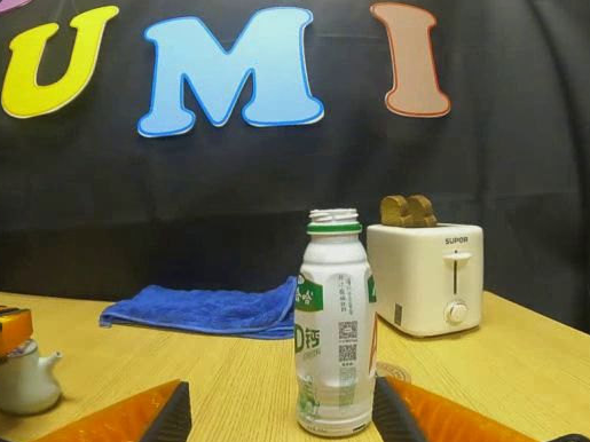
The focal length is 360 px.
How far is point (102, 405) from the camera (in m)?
0.285
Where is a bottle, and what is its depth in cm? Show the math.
Location: (336, 301)
Edge pixels: (295, 322), (375, 322)
Size in the image = 375 − 295 = 80 px
Actual size ≈ 5.8 cm
Depth = focal length × actual size / size in the image = 360 × 5.8 / 80 = 26.1 cm
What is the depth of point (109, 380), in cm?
34.1
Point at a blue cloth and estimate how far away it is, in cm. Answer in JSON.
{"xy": [213, 313], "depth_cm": 53.4}
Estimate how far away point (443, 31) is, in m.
0.662
